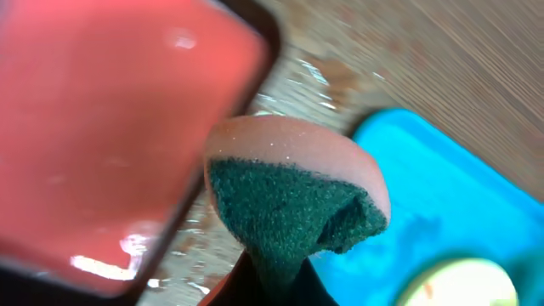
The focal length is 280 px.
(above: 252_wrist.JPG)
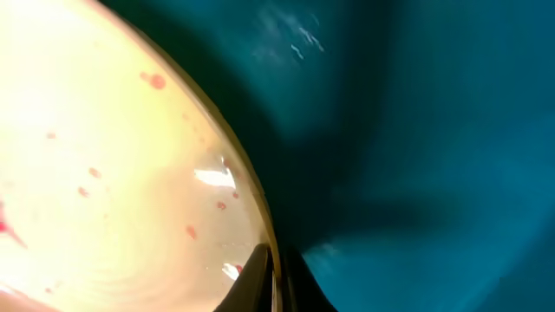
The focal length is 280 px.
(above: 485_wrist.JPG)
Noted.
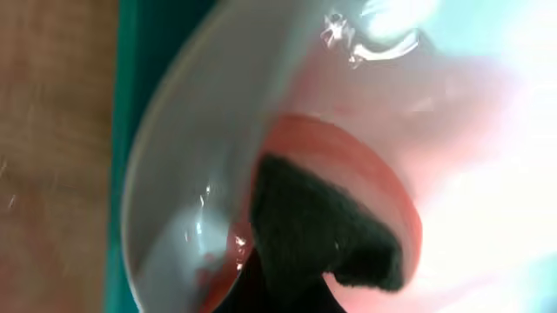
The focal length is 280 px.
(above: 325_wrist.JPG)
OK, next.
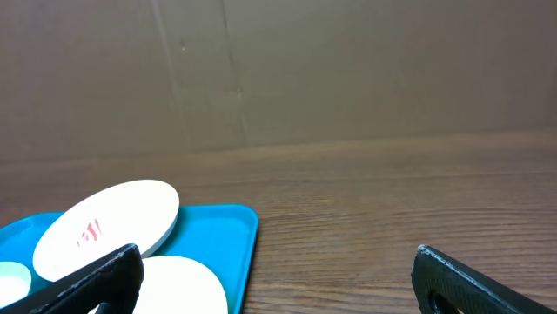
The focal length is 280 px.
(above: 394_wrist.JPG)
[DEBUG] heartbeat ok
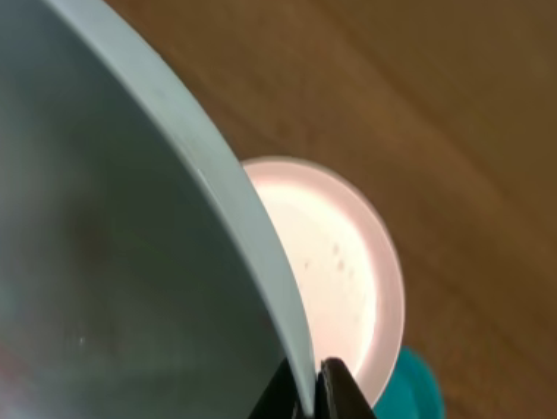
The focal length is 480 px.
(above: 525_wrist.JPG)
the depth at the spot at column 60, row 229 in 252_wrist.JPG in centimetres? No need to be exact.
22 centimeters
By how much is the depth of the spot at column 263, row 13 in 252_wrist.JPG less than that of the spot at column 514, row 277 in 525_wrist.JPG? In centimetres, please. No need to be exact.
24 centimeters
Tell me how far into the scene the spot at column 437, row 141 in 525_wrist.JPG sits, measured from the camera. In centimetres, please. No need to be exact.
47 centimeters
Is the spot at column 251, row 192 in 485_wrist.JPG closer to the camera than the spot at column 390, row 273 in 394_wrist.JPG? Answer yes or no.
yes
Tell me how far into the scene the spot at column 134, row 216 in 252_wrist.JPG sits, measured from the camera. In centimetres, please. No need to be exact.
23 centimeters
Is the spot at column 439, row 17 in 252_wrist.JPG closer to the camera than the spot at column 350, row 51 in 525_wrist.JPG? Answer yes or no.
yes
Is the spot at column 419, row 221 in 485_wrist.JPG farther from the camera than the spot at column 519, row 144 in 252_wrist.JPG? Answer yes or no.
no
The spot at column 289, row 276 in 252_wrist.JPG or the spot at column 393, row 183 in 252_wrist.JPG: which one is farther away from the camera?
the spot at column 393, row 183 in 252_wrist.JPG
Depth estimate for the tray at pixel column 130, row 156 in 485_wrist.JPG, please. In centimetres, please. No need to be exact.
9 centimeters
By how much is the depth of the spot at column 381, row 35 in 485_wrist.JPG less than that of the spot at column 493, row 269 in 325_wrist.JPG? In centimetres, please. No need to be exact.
5 centimeters
